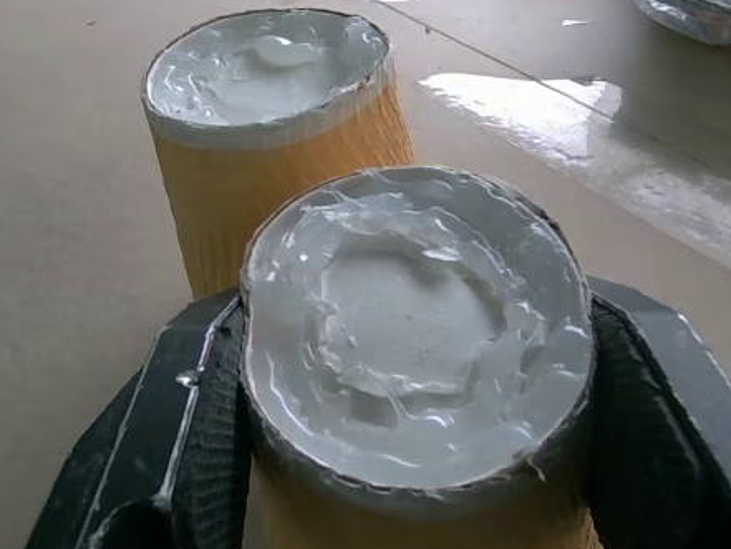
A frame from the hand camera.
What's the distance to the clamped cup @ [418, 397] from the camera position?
8.1 centimetres
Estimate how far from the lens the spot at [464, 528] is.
7.6 centimetres
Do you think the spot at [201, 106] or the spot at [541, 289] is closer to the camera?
The spot at [541, 289]
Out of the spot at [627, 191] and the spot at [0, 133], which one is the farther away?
The spot at [0, 133]
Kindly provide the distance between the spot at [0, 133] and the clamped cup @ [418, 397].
27.0 centimetres
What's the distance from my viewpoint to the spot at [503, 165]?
23.5 centimetres
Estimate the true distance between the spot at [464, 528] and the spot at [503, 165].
17.7 centimetres
